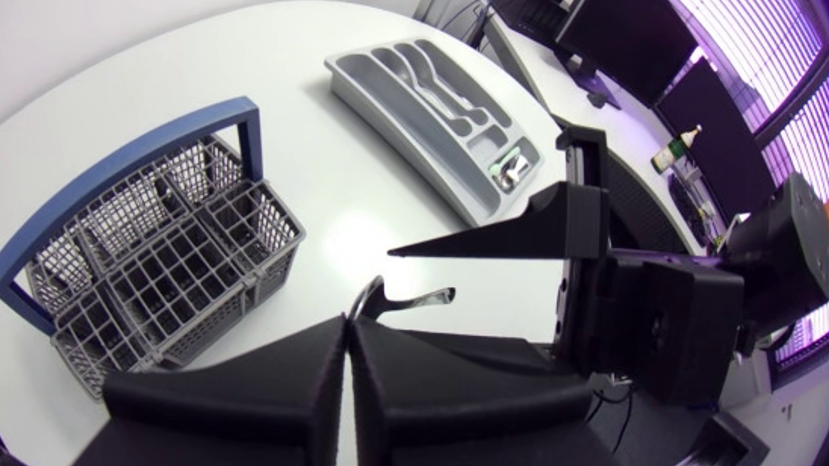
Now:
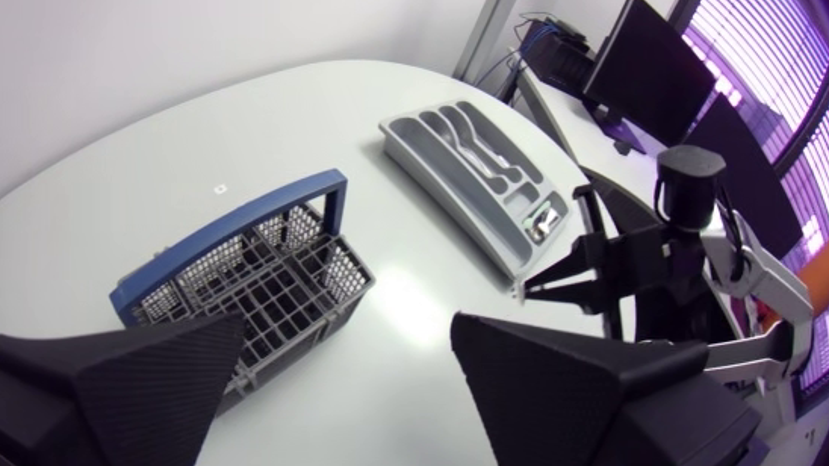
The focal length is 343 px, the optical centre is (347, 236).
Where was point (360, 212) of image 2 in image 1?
[305, 157]
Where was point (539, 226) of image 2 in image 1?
[507, 173]
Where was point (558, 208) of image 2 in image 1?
[529, 155]
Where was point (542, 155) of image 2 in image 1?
[510, 98]
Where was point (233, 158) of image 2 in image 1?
[164, 106]
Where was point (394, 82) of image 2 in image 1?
[347, 22]
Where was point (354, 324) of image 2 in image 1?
[294, 283]
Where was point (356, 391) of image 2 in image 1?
hidden
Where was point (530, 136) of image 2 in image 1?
[496, 79]
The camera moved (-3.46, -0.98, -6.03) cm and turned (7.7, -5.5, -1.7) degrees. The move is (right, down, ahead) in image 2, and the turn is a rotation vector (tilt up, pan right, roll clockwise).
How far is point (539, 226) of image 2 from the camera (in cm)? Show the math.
Match in image 1: (507, 173)
Lens distortion: too large to triangulate
Depth by eye ≈ 58.3 cm
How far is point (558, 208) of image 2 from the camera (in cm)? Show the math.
Match in image 1: (529, 155)
Lens distortion: too large to triangulate
Depth by eye ≈ 63.8 cm
